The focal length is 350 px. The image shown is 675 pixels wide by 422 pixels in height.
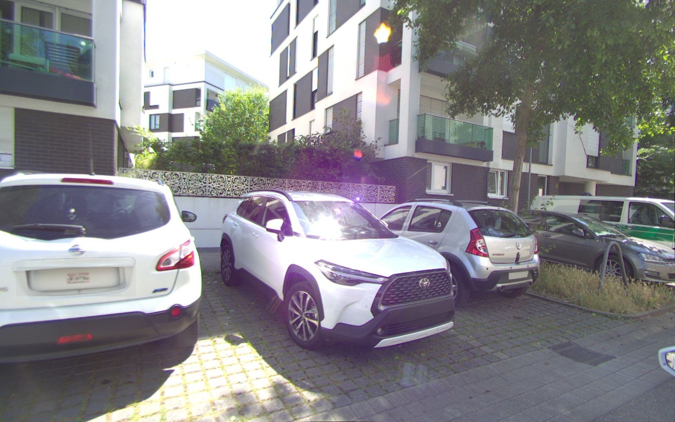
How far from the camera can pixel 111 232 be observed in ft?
8.66

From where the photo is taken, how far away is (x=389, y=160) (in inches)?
530

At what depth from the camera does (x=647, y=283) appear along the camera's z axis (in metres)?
6.39

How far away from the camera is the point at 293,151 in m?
11.1

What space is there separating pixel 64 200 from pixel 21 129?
23.3 feet

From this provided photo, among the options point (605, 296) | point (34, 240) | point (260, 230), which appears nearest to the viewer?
point (34, 240)

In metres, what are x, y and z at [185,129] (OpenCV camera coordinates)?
(-19.44, -10.10, 43.38)

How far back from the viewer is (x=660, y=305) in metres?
5.71

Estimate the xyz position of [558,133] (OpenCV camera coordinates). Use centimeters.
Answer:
(1084, -383, 1716)

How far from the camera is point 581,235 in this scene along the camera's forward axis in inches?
313

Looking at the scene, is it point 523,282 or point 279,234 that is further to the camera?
point 523,282

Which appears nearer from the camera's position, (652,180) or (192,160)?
(192,160)

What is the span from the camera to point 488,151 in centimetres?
1419

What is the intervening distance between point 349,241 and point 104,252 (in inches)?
88.8

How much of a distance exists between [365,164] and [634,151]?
70.9ft

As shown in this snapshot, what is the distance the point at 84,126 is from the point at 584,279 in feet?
36.9

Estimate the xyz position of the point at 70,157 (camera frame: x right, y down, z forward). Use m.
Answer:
(-6.17, -1.23, 7.93)

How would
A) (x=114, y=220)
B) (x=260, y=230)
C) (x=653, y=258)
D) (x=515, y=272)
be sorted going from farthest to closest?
1. (x=653, y=258)
2. (x=515, y=272)
3. (x=260, y=230)
4. (x=114, y=220)

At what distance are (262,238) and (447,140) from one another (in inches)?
411

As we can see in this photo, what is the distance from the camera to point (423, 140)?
1260cm

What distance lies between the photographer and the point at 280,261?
3988 mm

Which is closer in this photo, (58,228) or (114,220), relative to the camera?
(58,228)

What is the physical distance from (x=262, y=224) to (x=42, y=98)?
6.96 m
